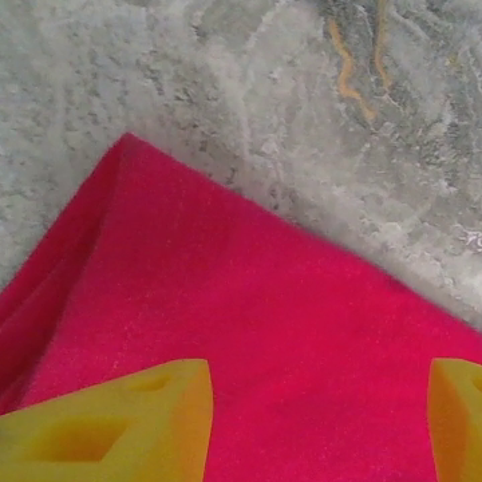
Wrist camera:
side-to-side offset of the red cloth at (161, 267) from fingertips left by 4.0 cm
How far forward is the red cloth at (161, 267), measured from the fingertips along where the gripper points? approximately 4.3 cm
